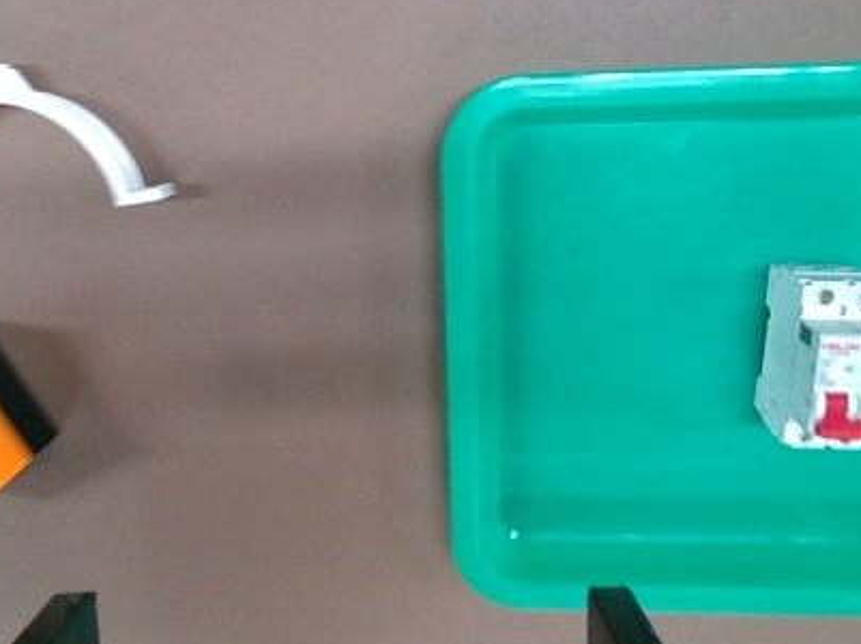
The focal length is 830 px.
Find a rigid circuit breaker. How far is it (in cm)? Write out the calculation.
Position in the image: (834, 372)
Edge pixels: (825, 448), (844, 266)
Size in the image = √((844 − 825)² + (448 − 266)²) = 183 px
True size ≈ 7.8 cm
Distance from the camera = focal length × true size ÷ size in the image = 830 × 7.8 ÷ 183 = 35.4 cm
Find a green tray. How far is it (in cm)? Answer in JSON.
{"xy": [623, 207], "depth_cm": 38.9}
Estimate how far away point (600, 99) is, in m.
0.355
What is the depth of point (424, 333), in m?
0.417
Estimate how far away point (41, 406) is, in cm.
44.7
